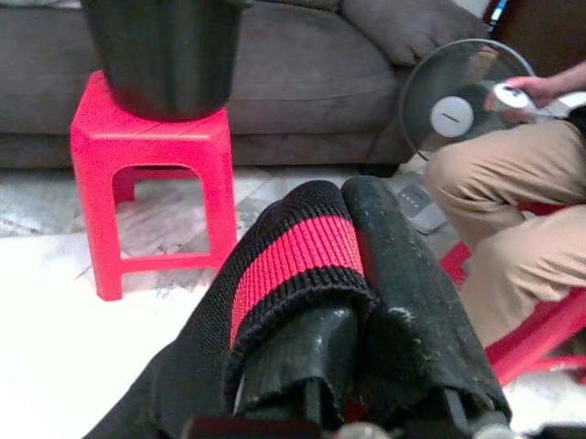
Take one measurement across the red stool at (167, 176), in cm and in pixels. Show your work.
Physical size ≈ 27.7 cm
Edges: (79, 190), (230, 167)
Size in pixels = sqrt((230 - 79)^2 + (190 - 167)^2) = 153 px
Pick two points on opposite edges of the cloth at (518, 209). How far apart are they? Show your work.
Physical size ≈ 33.0 cm
Edges: (496, 132), (545, 299)
Size in pixels = sqrt((545 - 496)^2 + (299 - 132)^2) = 174 px
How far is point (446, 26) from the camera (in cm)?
94.4
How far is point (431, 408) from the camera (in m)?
0.067
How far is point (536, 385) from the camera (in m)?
0.918
